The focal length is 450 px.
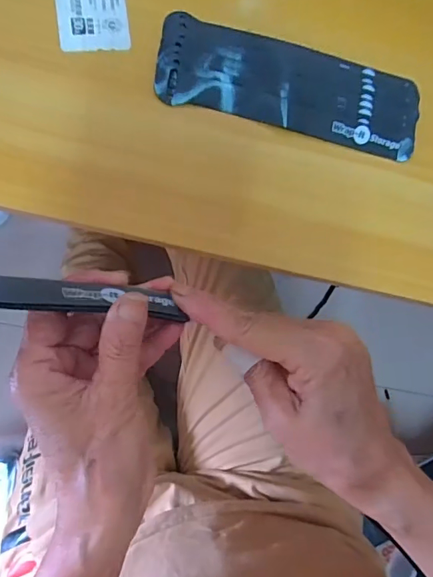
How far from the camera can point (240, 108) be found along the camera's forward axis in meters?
0.342

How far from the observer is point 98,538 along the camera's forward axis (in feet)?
0.651

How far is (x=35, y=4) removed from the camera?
32.7cm

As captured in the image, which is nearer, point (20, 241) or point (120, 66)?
point (120, 66)

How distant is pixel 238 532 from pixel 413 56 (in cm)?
40.4

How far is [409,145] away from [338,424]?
0.793ft

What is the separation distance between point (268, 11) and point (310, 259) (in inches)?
7.56

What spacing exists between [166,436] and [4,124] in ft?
1.074

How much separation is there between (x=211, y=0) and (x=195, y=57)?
5.4 centimetres

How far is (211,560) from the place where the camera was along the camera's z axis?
1.031 ft

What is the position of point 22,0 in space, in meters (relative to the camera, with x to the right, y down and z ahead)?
(-0.135, -0.201, 0.325)

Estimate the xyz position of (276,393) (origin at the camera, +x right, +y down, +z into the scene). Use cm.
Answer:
(2.9, 5.2, 22.1)

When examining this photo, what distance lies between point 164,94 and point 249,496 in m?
0.331

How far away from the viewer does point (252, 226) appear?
13.16 inches

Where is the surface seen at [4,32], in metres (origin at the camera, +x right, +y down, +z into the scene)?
(-0.146, -0.176, 0.320)

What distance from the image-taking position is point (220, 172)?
0.336 meters

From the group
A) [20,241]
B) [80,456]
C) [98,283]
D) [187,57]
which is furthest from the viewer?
[20,241]

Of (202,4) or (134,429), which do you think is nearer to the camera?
(134,429)

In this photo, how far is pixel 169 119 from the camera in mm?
334

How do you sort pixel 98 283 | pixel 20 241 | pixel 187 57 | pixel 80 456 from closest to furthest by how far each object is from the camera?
pixel 80 456 → pixel 98 283 → pixel 187 57 → pixel 20 241

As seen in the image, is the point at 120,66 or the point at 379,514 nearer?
the point at 379,514

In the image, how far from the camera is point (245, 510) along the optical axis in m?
0.368

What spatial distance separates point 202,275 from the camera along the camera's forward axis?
484 mm
